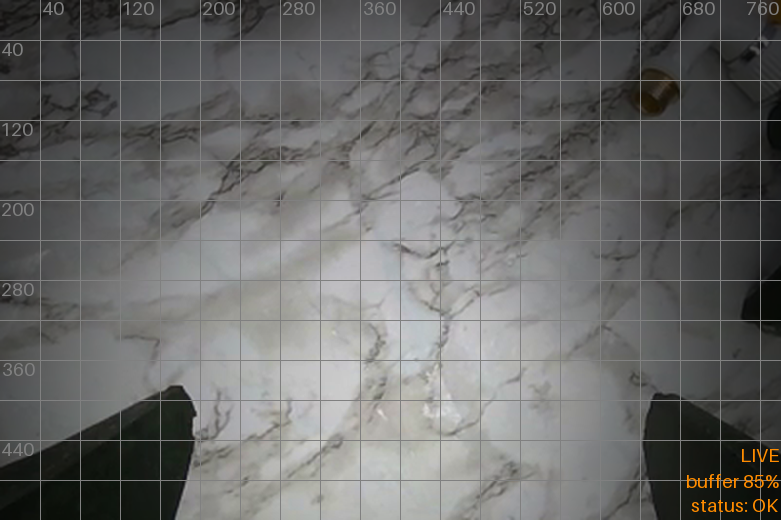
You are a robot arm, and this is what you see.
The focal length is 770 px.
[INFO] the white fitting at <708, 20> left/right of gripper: right
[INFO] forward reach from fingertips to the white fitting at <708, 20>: 11.9 inches
